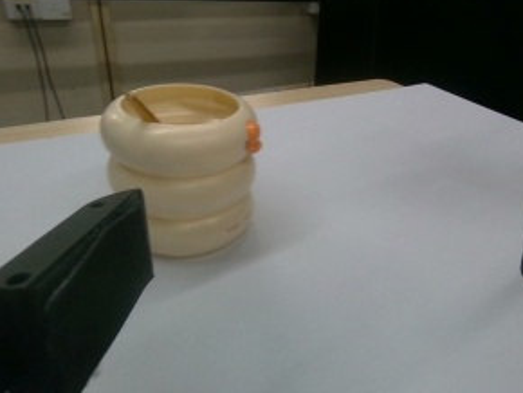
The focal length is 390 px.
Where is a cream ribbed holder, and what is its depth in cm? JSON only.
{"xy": [179, 168], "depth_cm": 23.2}
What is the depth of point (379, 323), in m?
0.242
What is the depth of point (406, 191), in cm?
38.1
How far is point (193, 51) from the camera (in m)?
1.561
